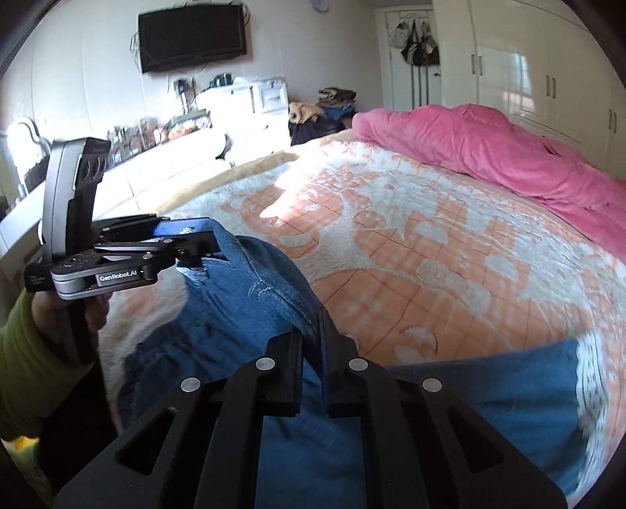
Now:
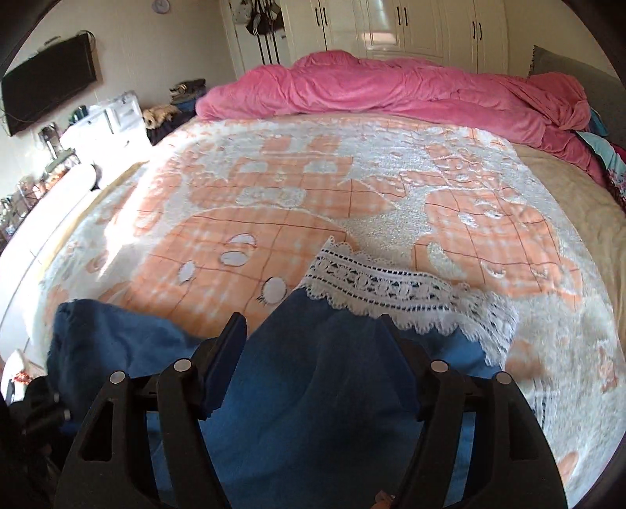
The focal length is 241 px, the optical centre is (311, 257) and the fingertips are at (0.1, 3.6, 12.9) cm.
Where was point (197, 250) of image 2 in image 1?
[364, 323]
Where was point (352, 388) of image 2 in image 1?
out of view
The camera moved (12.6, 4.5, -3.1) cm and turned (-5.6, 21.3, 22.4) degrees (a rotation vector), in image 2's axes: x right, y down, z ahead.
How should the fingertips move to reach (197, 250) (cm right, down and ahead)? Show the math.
In image 1: (364, 323)
Lens distortion: too large to triangulate
Depth by eye ≈ 27.5 cm
Right of the camera ≈ -14.1 cm
Down from the camera ≈ -0.8 cm
From the fingertips = (right, down, depth) - fingertips = (-14.1, -0.8, 27.5) - (0.1, 3.6, 12.9) = (-14.2, -4.4, 14.6) cm
Between the fingers? no
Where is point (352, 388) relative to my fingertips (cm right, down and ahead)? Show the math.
In image 1: out of view, so can't triangulate
Depth by eye ≈ 13.9 cm
Right of the camera ≈ 2.7 cm
Down from the camera ≈ 8.5 cm
From the fingertips = (right, down, depth) - fingertips = (2.7, 8.5, 13.9) - (0.1, 3.6, 12.9) = (2.6, 4.9, 1.0) cm
Between the fingers? no
